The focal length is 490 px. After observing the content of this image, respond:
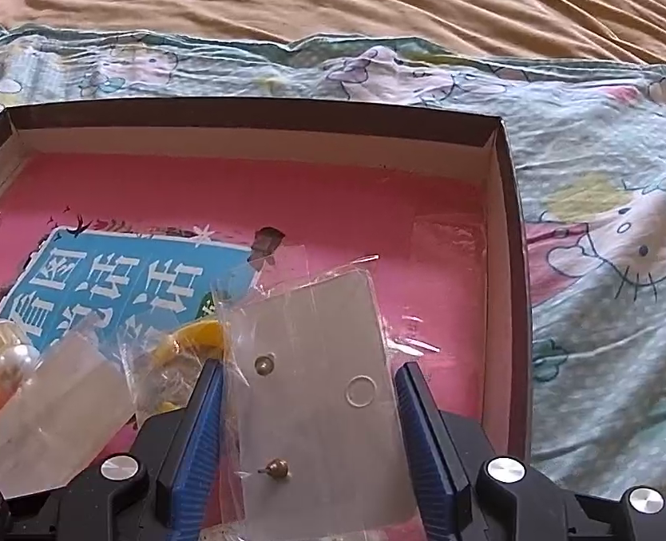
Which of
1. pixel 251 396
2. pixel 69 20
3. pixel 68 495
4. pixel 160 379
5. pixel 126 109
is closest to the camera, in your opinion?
pixel 68 495

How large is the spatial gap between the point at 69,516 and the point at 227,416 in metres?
0.057

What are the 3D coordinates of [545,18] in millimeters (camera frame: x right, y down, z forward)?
(184, -212, 351)

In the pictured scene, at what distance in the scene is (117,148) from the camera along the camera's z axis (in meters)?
0.261

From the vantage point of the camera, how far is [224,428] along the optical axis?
114 mm

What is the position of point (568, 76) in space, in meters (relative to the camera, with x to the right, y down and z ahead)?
(0.164, -0.131, 0.290)

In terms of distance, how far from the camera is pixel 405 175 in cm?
23.5

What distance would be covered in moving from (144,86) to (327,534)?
1.063 feet

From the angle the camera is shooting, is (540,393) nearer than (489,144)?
Yes

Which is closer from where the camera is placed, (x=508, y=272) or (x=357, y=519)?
(x=357, y=519)

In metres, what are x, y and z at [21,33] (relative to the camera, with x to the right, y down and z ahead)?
(-0.373, -0.285, 0.454)

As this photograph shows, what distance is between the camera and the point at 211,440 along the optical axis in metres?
0.095

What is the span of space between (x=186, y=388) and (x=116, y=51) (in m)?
0.355

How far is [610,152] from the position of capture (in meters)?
0.232

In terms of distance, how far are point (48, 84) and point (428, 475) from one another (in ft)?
1.376

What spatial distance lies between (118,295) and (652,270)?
0.232 meters

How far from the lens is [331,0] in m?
0.402

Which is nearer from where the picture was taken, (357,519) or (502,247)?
(357,519)

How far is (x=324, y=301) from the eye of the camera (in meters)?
0.124

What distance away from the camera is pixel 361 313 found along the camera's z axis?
12.0cm

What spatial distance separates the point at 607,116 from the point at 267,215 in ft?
0.690

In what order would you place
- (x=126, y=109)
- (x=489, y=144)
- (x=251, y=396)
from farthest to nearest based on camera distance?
(x=126, y=109) > (x=489, y=144) > (x=251, y=396)

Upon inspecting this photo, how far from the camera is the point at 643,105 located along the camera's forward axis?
26.3cm
